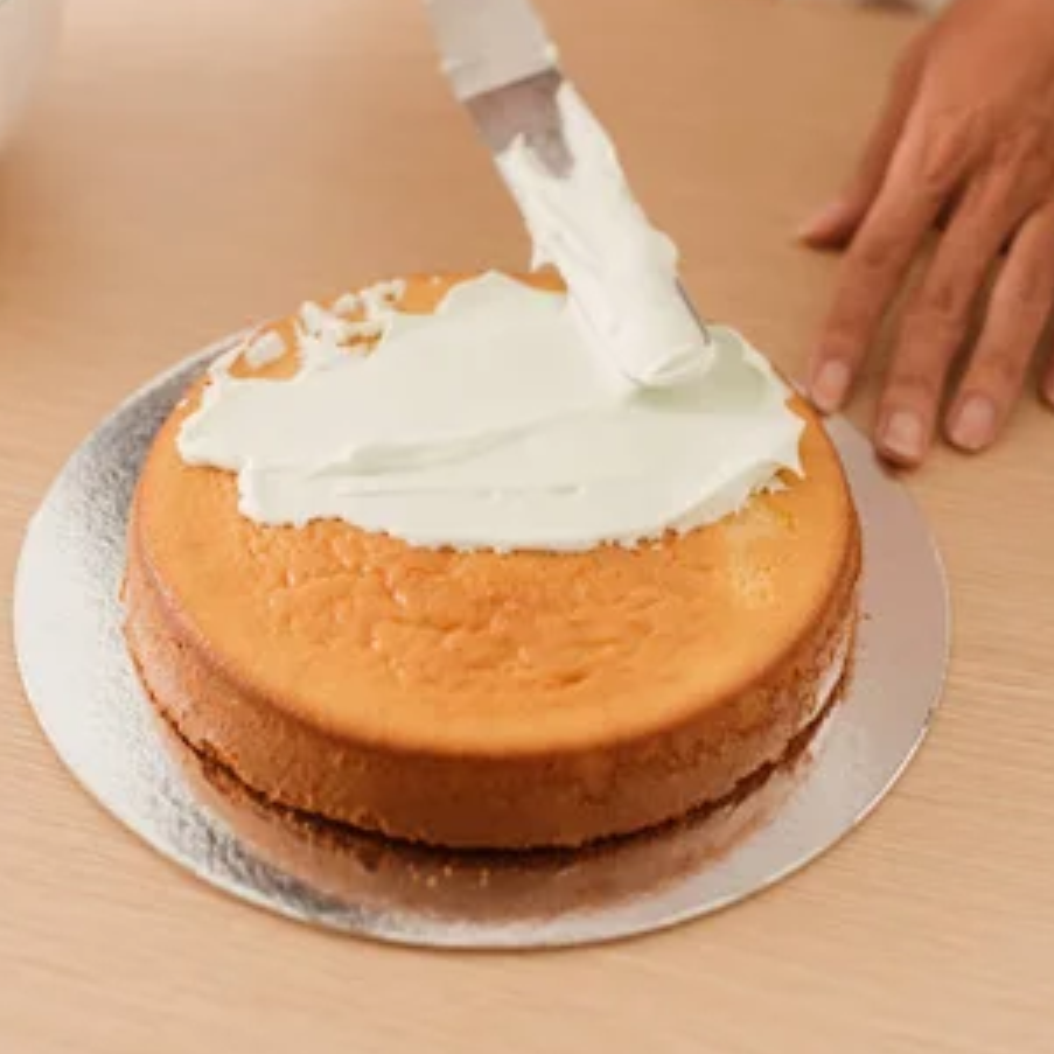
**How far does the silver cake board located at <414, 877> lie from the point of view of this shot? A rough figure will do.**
Estimated at 99 cm.

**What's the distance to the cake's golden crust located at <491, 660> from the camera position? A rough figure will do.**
It's roughly 99 cm from the lens.

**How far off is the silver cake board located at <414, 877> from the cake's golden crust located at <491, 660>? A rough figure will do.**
Around 6 cm.

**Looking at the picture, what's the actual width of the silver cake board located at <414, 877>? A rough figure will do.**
My estimate is 24 cm.

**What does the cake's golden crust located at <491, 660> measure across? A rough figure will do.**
Close to 19 cm.

